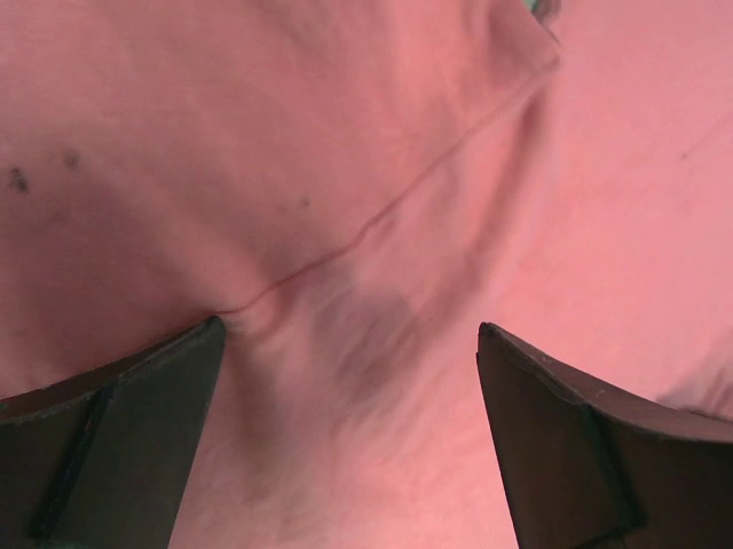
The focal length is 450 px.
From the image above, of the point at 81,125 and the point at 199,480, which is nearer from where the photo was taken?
the point at 81,125

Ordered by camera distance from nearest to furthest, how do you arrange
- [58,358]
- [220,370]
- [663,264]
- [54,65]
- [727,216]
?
1. [54,65]
2. [58,358]
3. [220,370]
4. [663,264]
5. [727,216]

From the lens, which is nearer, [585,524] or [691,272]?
[585,524]

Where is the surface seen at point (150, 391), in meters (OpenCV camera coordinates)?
(-0.049, 0.026, 0.101)

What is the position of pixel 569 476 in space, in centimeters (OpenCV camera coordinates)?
(3.7, 3.6, 8.1)

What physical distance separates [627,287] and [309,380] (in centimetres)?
21.4

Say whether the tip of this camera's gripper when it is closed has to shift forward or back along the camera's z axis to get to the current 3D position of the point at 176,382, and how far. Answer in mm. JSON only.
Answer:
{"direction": "back", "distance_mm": 34}

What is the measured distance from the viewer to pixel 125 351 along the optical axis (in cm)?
13.8

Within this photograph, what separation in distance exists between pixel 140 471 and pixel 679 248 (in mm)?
333

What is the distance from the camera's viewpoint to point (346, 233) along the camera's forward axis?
0.162m

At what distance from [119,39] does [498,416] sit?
138mm

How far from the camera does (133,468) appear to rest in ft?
0.311

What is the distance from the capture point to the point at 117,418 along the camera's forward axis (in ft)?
0.289

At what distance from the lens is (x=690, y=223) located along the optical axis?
0.290 metres

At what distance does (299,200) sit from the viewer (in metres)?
0.148

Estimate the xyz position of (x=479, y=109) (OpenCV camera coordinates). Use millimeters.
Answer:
(44, -64, 170)

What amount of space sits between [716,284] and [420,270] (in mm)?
301

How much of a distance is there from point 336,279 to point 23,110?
10.2cm

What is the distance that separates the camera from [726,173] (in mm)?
290

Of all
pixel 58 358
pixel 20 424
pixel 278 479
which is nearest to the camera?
pixel 20 424

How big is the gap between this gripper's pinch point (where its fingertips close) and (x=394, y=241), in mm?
43

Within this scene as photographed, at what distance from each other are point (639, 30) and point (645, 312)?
0.185 metres

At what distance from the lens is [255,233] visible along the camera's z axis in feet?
0.476

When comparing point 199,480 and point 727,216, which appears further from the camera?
point 727,216

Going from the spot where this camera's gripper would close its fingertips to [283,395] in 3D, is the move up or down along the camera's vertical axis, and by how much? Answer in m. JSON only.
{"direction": "down", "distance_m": 0.028}

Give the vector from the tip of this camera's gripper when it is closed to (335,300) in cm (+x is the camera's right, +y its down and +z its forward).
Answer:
(-0.5, -0.9, 2.1)

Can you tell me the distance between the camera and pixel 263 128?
0.134 meters
